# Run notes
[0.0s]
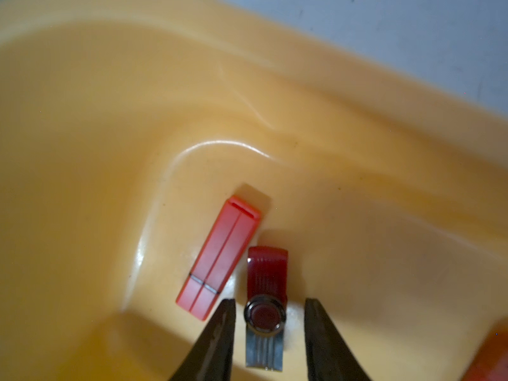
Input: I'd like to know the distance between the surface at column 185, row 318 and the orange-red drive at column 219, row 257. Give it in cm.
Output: 4.2cm
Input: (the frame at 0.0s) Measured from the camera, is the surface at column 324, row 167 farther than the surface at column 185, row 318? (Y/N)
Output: N
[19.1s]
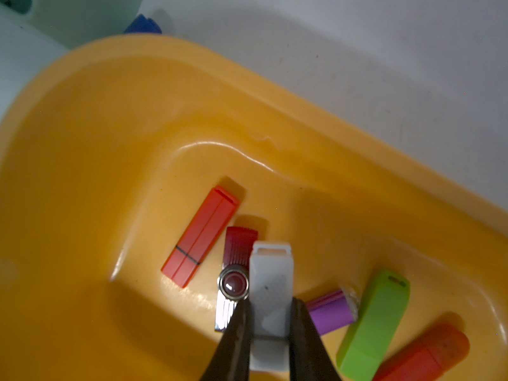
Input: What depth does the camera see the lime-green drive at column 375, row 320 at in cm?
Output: 11.1cm
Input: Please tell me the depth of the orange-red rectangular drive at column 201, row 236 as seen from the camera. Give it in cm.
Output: 12.0cm
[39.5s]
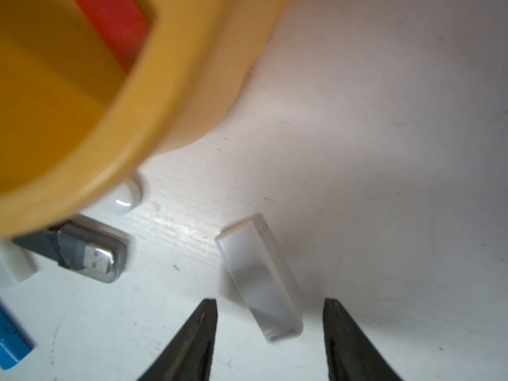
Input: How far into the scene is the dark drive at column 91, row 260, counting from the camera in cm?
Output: 10.2cm
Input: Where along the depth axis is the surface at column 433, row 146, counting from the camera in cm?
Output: 8.1cm
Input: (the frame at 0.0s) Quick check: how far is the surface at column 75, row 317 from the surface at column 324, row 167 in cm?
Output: 12.4cm
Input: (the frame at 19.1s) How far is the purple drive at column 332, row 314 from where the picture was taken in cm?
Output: 11.5cm
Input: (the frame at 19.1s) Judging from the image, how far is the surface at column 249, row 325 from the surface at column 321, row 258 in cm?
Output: 5.6cm
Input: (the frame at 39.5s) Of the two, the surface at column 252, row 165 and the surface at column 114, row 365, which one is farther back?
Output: The surface at column 114, row 365
